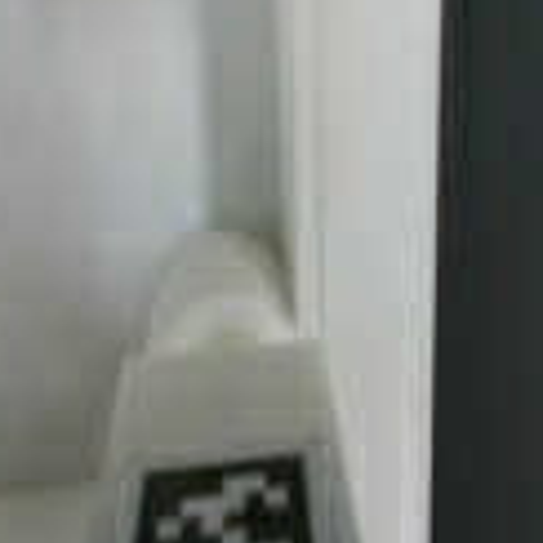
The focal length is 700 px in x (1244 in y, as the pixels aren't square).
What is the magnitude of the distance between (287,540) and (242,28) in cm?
7.8

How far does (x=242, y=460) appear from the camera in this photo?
0.09 metres

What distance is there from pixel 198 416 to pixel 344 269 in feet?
0.12

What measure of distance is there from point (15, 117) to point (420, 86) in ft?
0.26

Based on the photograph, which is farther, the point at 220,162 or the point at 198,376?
the point at 220,162

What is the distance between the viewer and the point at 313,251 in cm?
12.5

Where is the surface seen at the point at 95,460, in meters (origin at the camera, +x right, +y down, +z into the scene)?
(-0.038, 0.023, 0.155)

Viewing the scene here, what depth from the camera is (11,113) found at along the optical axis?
0.14 metres

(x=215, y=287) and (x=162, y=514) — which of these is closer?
(x=162, y=514)

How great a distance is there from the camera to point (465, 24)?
0.488 feet

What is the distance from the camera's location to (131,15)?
0.462 feet

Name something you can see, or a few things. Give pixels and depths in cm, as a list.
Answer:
- rounded peg (220, 287): 13.0 cm

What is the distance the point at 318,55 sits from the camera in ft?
0.39

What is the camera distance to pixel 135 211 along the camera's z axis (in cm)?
14.7

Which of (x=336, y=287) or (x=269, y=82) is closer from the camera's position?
(x=336, y=287)

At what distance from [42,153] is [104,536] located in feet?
0.24

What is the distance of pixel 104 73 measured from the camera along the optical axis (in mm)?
142

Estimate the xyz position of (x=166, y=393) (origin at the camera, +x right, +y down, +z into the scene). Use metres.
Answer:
(-0.015, 0.010, 0.104)
